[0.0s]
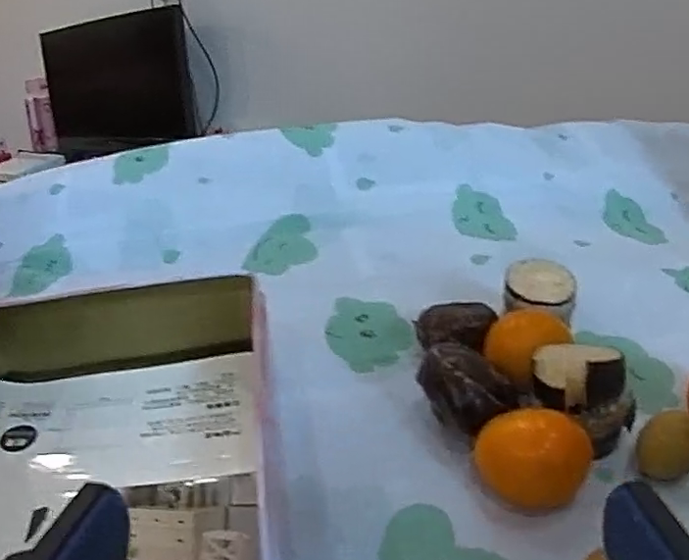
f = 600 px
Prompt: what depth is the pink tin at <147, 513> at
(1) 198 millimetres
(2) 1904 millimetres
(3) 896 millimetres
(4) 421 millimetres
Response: 1

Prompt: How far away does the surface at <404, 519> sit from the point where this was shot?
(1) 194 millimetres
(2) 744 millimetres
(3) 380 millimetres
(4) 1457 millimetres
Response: 1

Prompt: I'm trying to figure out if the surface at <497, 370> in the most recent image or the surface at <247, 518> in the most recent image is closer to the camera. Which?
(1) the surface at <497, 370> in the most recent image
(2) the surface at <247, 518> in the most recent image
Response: 2

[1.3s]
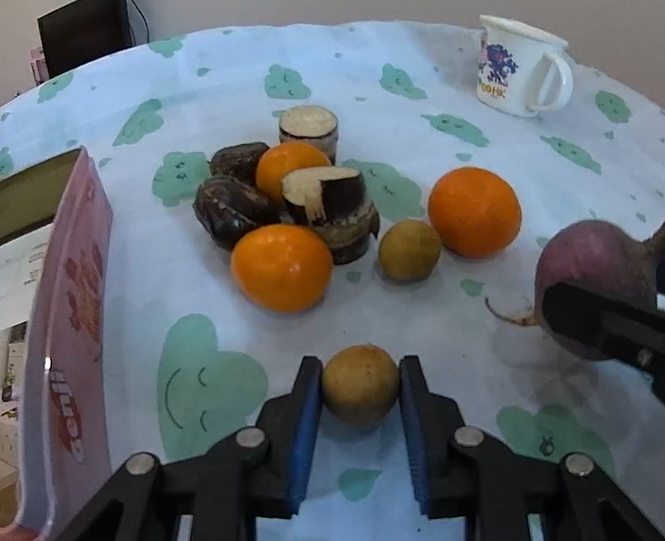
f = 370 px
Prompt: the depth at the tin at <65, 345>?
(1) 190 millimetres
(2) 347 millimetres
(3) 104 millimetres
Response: 3

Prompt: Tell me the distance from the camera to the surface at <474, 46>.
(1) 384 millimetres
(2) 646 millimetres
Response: 1

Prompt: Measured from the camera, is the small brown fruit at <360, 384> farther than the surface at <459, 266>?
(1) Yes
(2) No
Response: 2

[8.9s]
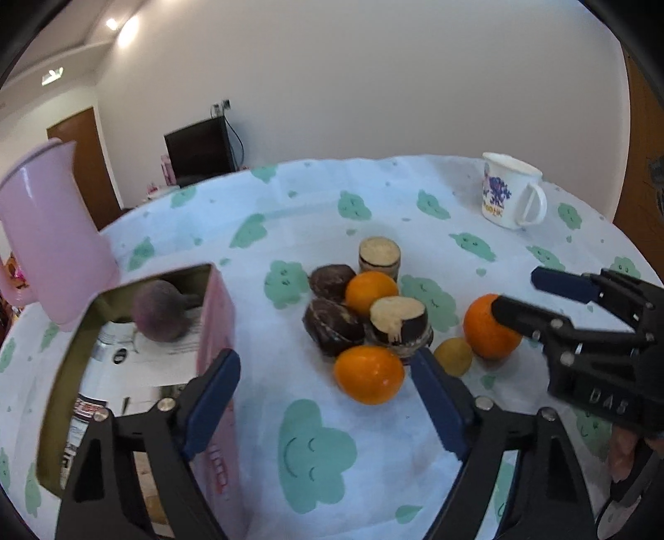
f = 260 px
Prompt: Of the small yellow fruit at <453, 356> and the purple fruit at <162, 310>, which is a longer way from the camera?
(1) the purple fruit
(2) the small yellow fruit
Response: 1

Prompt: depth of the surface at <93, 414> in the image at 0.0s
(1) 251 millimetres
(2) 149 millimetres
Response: 1

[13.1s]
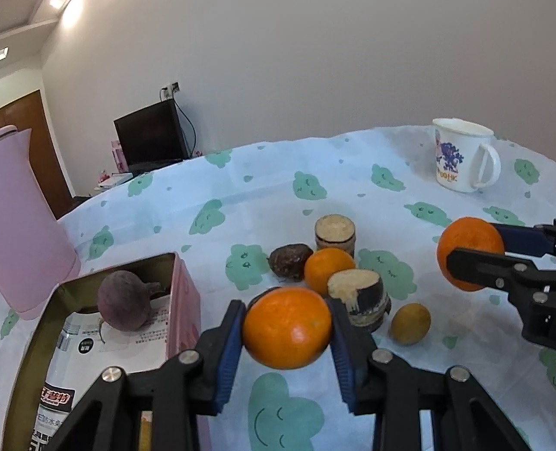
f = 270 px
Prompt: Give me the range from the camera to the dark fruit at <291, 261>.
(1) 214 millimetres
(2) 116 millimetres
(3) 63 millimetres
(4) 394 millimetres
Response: 1

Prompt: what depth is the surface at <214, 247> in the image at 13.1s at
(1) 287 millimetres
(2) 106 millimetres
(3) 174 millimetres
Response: 1

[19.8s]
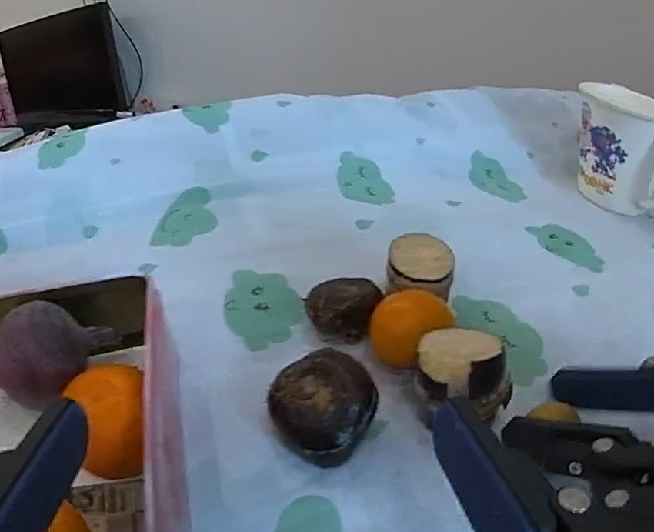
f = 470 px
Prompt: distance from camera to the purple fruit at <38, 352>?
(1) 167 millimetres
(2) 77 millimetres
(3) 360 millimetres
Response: 1

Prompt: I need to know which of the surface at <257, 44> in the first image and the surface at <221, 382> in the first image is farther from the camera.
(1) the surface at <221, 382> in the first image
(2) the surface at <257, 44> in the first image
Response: 2

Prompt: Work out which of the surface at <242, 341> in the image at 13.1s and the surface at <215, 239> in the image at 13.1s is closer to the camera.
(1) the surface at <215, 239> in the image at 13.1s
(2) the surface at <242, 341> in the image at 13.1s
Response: 2

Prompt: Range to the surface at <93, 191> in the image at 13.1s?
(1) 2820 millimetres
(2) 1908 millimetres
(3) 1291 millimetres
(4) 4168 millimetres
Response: 1

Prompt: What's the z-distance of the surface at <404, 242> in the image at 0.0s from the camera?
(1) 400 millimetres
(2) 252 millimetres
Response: 1

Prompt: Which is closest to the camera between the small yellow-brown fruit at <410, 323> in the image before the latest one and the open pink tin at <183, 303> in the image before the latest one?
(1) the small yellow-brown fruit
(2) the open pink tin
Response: 1

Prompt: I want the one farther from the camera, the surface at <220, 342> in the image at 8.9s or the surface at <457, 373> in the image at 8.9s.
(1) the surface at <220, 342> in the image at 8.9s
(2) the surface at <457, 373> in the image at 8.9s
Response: 1

